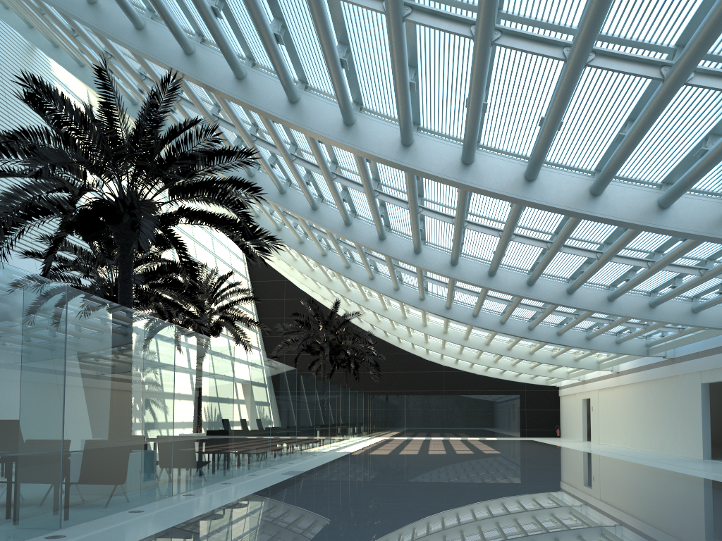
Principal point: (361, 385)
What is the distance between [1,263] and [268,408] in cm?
946

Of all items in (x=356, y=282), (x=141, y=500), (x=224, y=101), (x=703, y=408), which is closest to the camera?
(x=141, y=500)

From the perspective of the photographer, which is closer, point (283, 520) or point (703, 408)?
point (283, 520)

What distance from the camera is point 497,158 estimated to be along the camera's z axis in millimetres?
9088

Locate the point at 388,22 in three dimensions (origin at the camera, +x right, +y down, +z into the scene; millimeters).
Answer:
(291, -3788, 6416)

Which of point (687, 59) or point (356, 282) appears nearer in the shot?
point (687, 59)

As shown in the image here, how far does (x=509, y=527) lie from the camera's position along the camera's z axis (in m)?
7.06

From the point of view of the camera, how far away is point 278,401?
1588 cm

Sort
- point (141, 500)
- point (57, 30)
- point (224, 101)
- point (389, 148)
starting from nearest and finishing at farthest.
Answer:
1. point (141, 500)
2. point (389, 148)
3. point (224, 101)
4. point (57, 30)

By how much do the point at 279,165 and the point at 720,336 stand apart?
500 inches

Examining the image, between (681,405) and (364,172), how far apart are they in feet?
46.0

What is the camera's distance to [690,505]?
8887mm

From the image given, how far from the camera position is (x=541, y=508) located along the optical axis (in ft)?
28.1

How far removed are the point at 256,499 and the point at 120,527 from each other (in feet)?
9.10

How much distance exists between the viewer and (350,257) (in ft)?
71.4

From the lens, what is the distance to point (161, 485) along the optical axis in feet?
29.7

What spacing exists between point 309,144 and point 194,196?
7.68 ft

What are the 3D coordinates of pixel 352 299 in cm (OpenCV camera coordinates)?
(-40, -388, 2779)

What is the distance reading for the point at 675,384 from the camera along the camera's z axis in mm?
20249

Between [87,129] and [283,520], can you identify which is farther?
[87,129]

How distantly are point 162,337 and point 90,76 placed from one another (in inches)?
455

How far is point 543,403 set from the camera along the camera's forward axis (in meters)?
38.9

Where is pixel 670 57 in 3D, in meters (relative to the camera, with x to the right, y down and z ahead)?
(3.10, -3.29, 6.17)
